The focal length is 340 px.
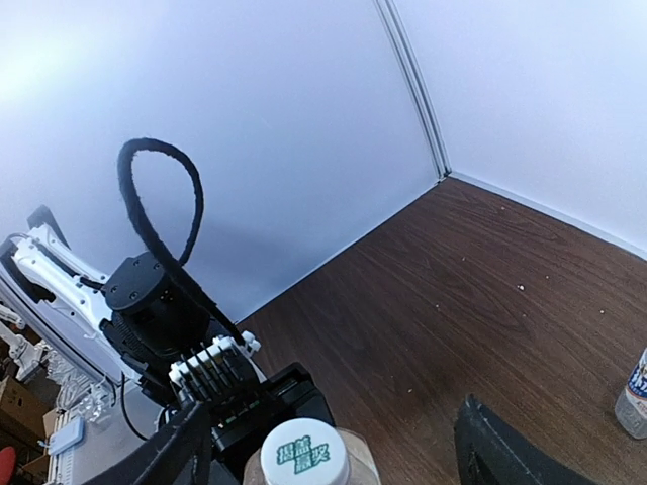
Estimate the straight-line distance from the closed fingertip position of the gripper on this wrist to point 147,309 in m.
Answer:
0.162

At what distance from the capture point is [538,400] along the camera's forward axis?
34.0cm

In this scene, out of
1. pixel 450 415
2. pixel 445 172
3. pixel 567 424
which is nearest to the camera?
pixel 567 424

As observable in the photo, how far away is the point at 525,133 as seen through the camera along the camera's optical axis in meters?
0.539

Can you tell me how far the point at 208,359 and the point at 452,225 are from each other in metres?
0.606

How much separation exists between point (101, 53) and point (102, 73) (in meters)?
0.038

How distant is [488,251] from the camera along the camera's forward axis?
568 millimetres

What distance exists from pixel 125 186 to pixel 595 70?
21.66 inches

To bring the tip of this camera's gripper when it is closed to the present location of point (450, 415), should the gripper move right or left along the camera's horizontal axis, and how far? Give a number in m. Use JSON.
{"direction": "right", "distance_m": 0.154}

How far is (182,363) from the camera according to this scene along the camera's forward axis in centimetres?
14.1

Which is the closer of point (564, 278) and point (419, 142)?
point (564, 278)

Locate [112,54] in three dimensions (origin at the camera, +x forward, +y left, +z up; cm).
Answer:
(45.6, 37.8, 32.7)

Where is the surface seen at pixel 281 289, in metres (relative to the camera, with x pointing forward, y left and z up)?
(0.780, 0.108, -0.112)

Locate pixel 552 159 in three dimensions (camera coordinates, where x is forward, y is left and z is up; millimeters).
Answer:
(511, -399, 145)

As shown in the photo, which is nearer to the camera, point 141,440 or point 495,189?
point 141,440

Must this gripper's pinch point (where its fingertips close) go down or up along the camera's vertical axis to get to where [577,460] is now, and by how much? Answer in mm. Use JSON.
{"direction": "down", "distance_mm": 194}

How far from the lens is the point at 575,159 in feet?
1.517

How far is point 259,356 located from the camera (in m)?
0.607

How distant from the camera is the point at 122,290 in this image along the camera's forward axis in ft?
0.677

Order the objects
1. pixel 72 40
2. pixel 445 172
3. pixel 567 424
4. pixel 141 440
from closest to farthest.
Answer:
pixel 567 424 < pixel 72 40 < pixel 141 440 < pixel 445 172

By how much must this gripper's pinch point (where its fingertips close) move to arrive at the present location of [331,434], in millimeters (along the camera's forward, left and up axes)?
(13, 1, -12)

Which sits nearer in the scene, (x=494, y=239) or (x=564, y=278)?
(x=564, y=278)

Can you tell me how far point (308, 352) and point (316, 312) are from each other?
0.289ft

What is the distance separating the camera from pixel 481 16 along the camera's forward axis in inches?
18.03

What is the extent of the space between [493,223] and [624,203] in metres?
0.260

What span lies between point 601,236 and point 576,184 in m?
0.102

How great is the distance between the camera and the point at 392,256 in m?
0.670
